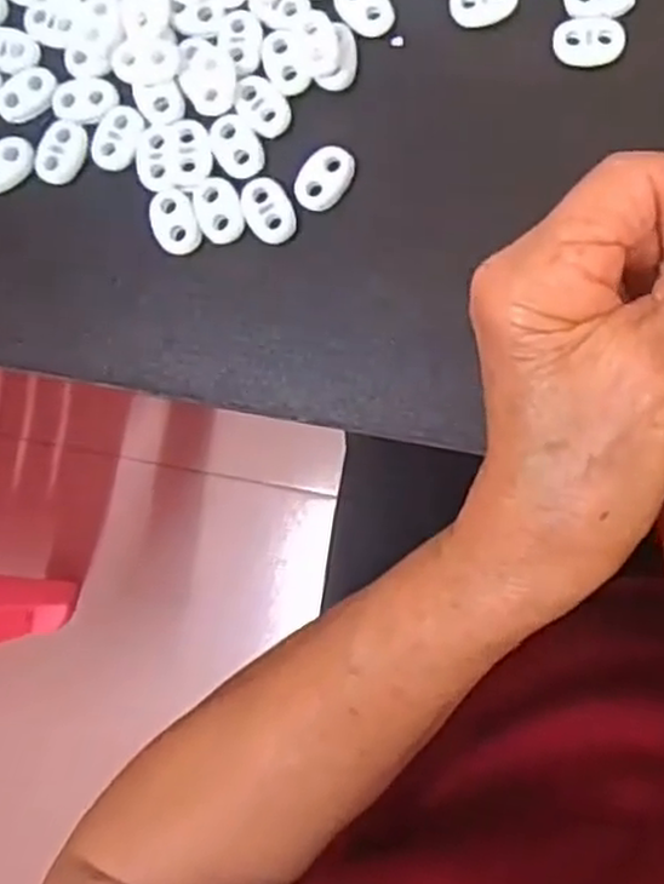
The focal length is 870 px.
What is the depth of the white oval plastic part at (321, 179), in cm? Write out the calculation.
Edges: (344, 149), (304, 209)
Physical span: about 2.4 cm
Apparent span = sqrt((344 - 304)^2 + (209 - 149)^2) = 72 px
Distance = focal length * physical span / apparent span = 870 * 2.4 / 72 = 29.0 cm
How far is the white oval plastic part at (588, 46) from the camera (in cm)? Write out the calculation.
Edges: (551, 43), (626, 43)
Physical span: about 2.4 cm
Apparent span = 626 - 551 = 75 px
Distance = focal length * physical span / apparent span = 870 * 2.4 / 75 = 27.8 cm
